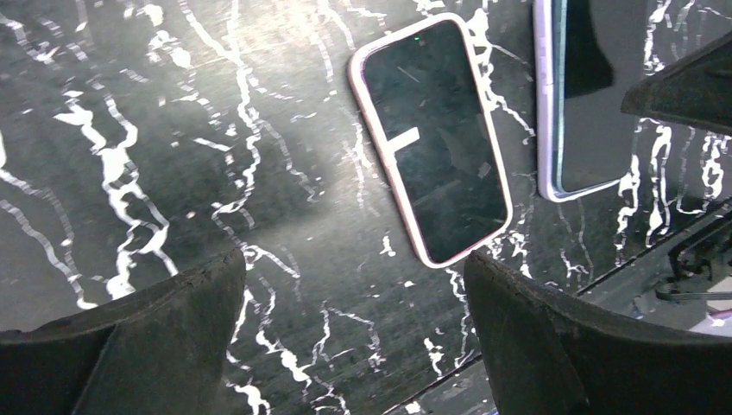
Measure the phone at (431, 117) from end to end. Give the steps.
Physical size ≈ 15.2 cm
Opposite edges: (399, 30), (480, 245)
Size in the image = √((480 − 399)² + (245 − 30)²) = 230 px
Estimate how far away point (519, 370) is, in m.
0.097
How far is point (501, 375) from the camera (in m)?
0.108
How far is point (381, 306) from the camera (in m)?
0.265
